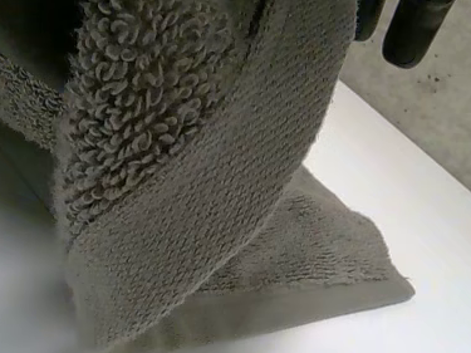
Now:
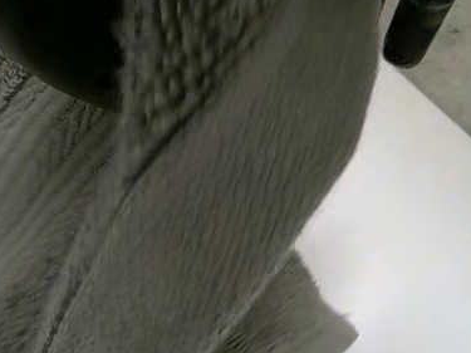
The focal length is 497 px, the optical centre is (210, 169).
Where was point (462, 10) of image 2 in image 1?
[443, 59]
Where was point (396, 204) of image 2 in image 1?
[409, 247]
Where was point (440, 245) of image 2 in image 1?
[456, 288]
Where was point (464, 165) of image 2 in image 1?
[458, 207]
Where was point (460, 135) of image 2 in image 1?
[448, 178]
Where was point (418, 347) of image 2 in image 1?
out of view
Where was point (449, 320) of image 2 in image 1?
out of view
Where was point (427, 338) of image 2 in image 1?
out of view
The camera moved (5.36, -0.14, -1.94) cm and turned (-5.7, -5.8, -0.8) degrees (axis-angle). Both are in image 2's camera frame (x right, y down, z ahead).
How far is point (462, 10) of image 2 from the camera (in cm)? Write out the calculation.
Match in image 1: (443, 59)
Lens distortion: small
Corrected for the turn = (443, 59) rotated by (5.7, 5.8, 0.8) degrees = (518, 2)
Shift in x = 518 − 462 = 56 px
Pixels from centre = 518 − 210 = 308 px
Depth = (focal length × move right − pixels from centre × move ahead) / shift = (497 × 5.36 − 308 × (-1.94)) / 56 = (2663.92 − (-597.52)) / 56 = 3261.44 / 56 = 58.2 cm
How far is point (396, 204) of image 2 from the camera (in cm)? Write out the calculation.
Match in image 1: (409, 247)
Lens distortion: small
Corrected for the turn = (409, 247) rotated by (5.7, 5.8, 0.8) degrees = (467, 203)
Shift in x = 467 − 396 = 71 px
Pixels from centre = 467 − 210 = 257 px
Depth = (focal length × move right − pixels from centre × move ahead) / shift = (497 × 5.36 − 257 × (-1.94)) / 71 = (2663.92 − (-498.58)) / 71 = 3162.5 / 71 = 44.5 cm
